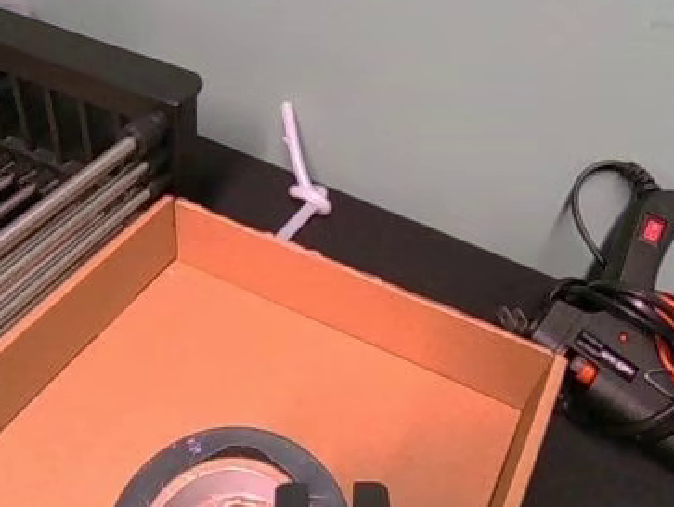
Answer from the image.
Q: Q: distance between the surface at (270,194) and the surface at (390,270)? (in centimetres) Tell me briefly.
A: Just about 9.0 cm.
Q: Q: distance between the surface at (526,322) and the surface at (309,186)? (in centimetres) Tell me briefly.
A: Just about 14.9 cm.
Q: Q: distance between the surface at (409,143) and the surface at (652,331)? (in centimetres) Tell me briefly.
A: Just about 16.0 cm.
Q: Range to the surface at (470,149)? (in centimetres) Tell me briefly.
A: The camera is 39.0 cm from the surface at (470,149).
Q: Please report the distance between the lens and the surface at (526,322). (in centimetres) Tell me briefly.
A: I'd estimate 34.6 cm.
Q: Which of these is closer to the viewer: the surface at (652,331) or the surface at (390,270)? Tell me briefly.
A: Closer: the surface at (652,331)
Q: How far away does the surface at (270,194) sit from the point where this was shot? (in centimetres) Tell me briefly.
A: 43.2 cm.
